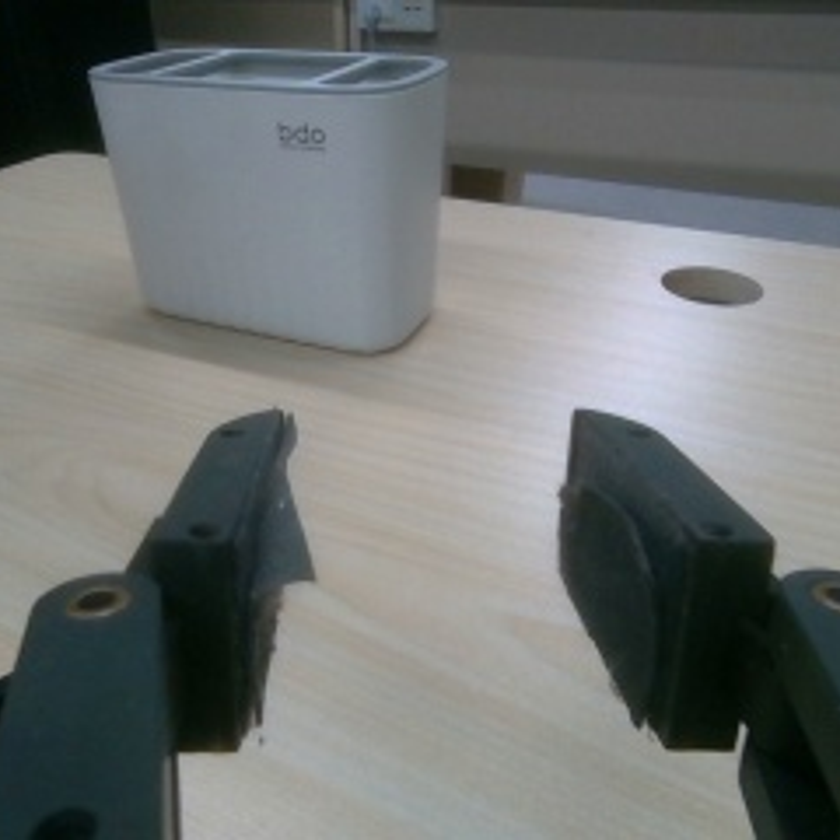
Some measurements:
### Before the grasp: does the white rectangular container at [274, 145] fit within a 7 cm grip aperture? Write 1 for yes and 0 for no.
0

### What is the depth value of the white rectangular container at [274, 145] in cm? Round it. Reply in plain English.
29 cm, roughly.

